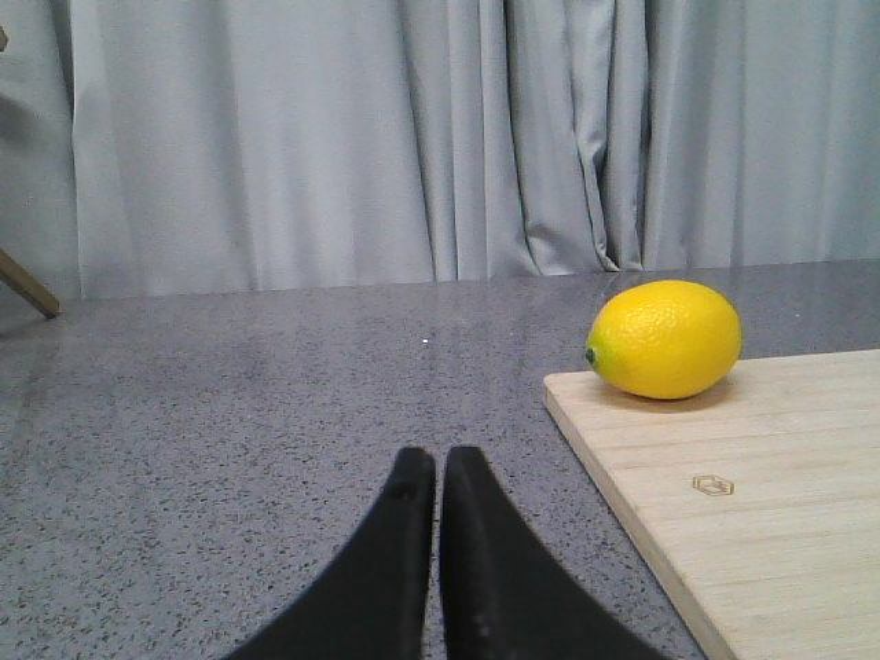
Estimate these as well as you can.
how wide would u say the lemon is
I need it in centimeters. 8.1 cm
